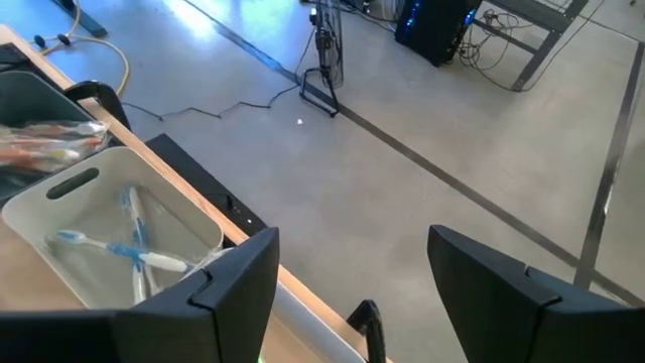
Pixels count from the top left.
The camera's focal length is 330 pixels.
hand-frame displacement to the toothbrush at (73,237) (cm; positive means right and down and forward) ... [-31, 14, 23]
